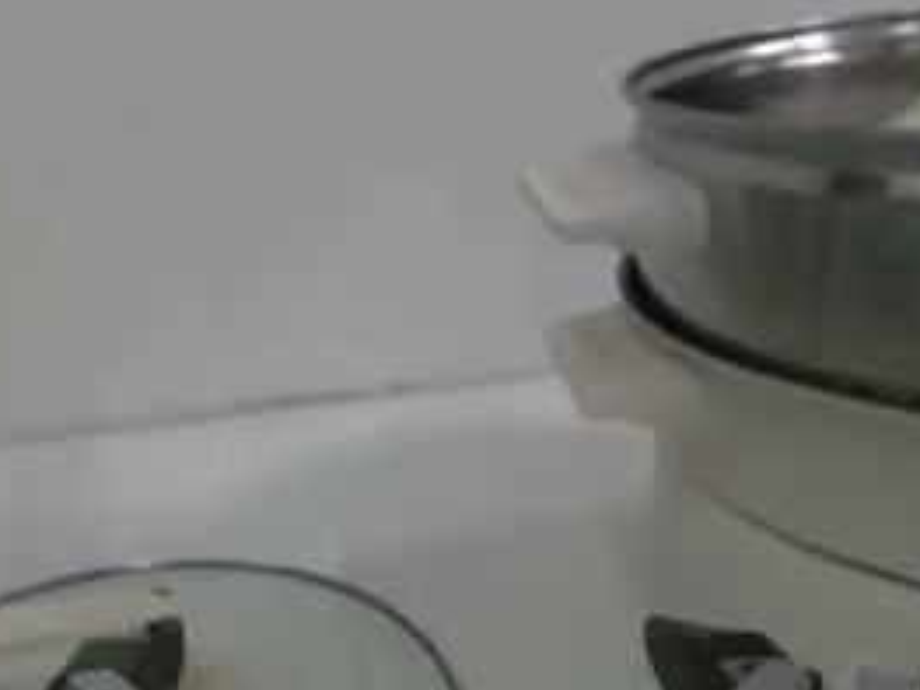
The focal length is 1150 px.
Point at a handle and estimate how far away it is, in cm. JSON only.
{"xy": [613, 201], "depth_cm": 35.2}
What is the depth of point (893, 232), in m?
0.286
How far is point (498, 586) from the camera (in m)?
0.519
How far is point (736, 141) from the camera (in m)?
0.320
